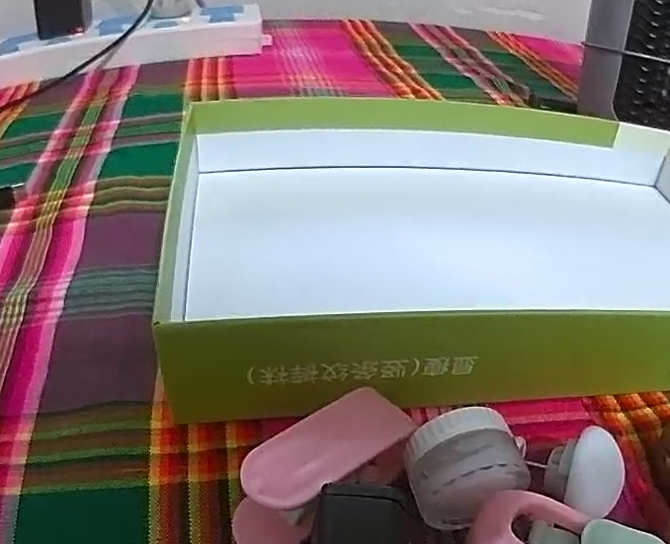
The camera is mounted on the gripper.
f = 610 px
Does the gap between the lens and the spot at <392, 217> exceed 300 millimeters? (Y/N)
N

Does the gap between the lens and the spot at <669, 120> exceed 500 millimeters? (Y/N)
N

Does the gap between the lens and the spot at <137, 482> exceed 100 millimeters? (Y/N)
Y

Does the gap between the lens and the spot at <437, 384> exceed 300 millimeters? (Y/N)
N

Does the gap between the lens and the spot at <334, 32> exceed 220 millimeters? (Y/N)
Y

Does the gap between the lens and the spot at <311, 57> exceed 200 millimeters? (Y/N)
Y

